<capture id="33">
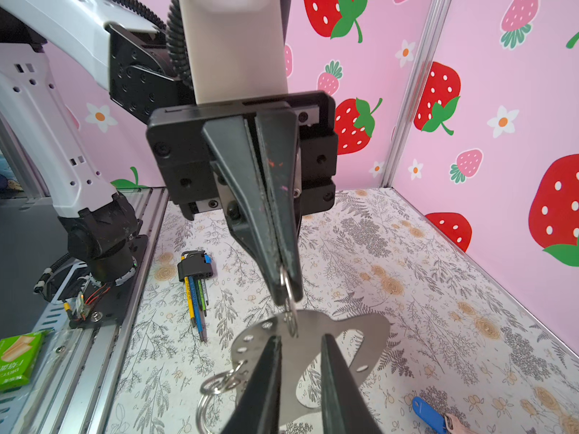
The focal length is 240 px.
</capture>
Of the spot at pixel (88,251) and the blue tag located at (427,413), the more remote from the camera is the spot at pixel (88,251).
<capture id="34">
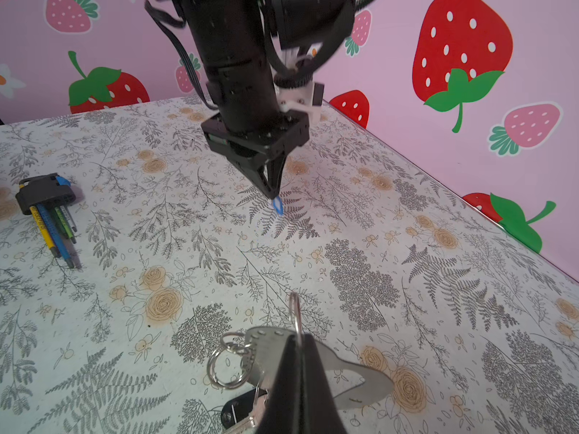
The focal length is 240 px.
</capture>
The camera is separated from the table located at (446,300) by 33 cm.
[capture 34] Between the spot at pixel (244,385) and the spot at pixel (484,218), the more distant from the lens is the spot at pixel (484,218).
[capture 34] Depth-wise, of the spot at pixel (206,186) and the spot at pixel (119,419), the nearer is the spot at pixel (119,419).
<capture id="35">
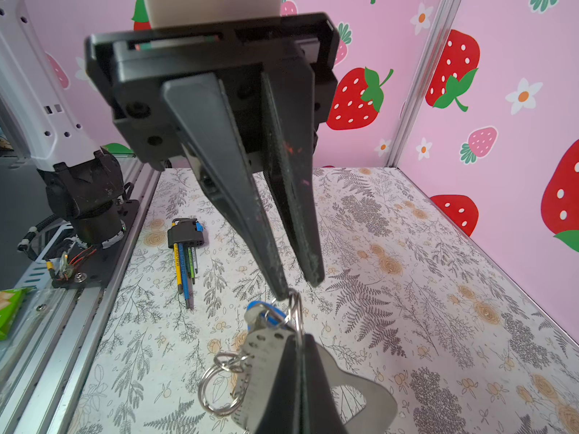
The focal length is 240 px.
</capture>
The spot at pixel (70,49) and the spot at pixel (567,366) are 106 cm apart.
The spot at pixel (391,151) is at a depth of 82 cm.
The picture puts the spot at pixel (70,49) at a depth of 53 cm.
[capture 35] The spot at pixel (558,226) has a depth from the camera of 42 cm.
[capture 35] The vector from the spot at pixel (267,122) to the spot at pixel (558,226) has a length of 60 cm.
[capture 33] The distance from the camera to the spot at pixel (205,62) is 12 cm.
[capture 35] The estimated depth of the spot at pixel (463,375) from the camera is 33 cm.
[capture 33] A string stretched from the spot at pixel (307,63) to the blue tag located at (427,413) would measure 71 cm.
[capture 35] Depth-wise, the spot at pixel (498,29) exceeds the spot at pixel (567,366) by 14 cm.
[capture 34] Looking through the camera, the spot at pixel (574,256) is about 38 cm away.
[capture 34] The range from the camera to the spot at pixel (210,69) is 20 cm.
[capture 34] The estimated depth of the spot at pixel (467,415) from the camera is 25 cm.
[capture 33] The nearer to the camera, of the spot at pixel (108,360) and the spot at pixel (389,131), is the spot at pixel (108,360).
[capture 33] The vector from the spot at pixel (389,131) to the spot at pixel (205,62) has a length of 79 cm.
